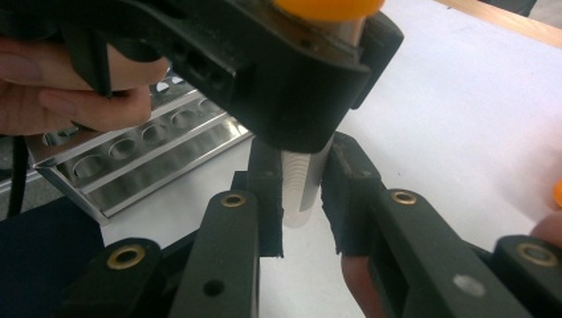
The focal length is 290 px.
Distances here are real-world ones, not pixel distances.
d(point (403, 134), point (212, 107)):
6 inches
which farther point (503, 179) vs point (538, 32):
point (538, 32)
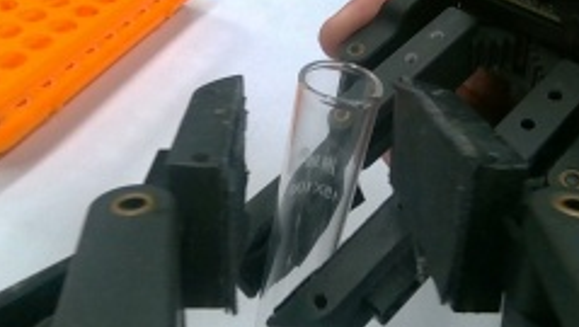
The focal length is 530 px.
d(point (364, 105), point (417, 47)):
2 inches
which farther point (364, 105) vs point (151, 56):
point (151, 56)
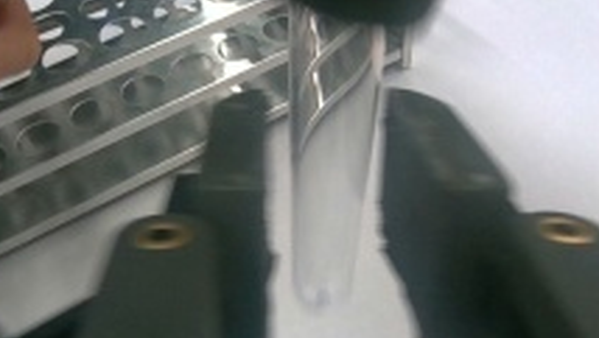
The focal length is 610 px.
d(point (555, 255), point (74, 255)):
9 inches
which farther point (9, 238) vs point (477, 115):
point (477, 115)
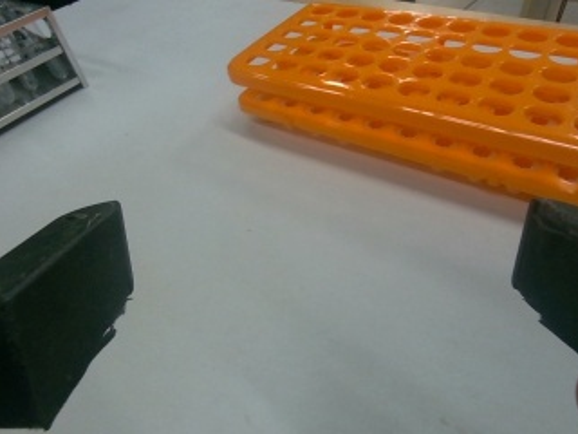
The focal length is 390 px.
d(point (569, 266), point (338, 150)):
8 inches
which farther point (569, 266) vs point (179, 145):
point (179, 145)
